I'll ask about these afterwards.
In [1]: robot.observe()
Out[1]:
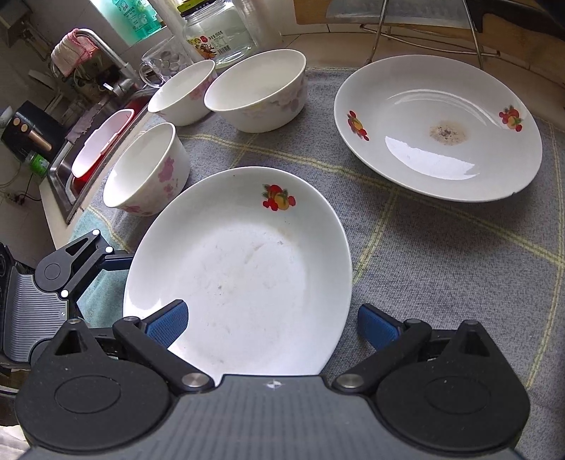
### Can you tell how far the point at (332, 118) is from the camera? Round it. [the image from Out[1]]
about 23 cm

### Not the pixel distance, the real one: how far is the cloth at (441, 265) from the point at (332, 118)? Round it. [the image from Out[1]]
about 16 cm

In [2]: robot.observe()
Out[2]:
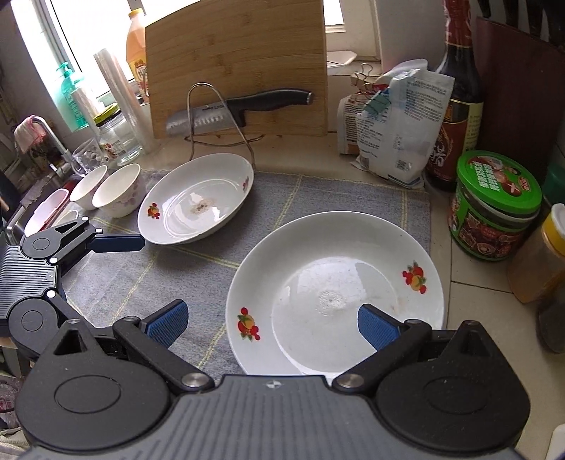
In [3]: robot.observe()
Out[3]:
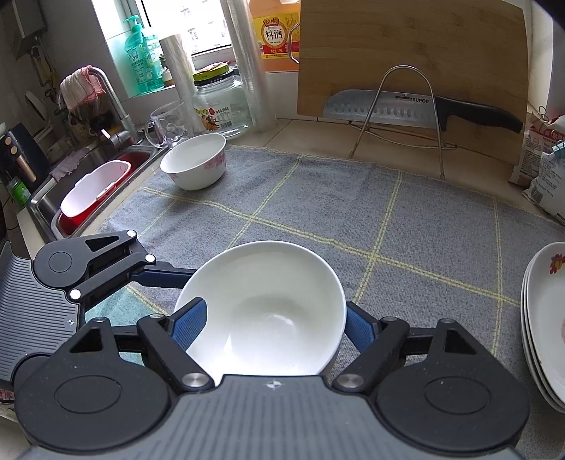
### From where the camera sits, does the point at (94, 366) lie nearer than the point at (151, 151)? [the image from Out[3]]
yes

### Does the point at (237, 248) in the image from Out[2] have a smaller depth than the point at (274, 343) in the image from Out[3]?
no

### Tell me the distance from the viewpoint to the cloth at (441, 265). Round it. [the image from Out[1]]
about 14 cm

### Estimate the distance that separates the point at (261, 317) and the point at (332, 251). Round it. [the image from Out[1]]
about 6 cm

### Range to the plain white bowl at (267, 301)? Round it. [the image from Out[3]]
about 17 cm

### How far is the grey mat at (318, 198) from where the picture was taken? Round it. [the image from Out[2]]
about 33 cm

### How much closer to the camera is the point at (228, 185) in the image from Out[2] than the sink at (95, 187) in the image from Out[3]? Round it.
21 cm

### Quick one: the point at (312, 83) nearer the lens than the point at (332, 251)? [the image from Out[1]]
no

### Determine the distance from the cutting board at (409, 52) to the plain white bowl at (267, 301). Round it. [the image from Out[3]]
about 36 cm

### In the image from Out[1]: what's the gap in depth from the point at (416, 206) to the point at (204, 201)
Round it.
about 5 cm

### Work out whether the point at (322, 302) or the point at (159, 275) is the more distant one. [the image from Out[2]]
the point at (159, 275)

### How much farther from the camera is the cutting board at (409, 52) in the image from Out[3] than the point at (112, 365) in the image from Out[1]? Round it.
20 cm

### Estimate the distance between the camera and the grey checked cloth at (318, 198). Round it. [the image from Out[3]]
about 33 cm

